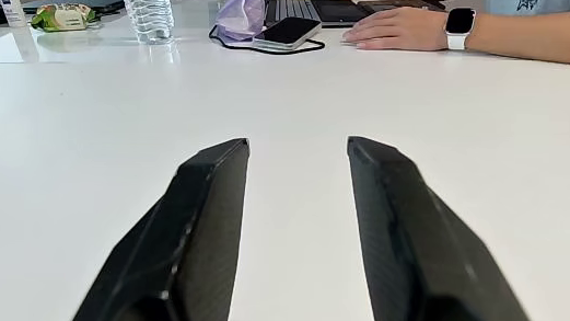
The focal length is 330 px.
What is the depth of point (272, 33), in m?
0.587
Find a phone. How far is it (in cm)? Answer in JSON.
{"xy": [288, 34], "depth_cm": 58.3}
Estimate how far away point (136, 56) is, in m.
0.540
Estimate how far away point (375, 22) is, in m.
0.579
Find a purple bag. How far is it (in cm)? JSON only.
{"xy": [242, 15], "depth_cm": 56.9}
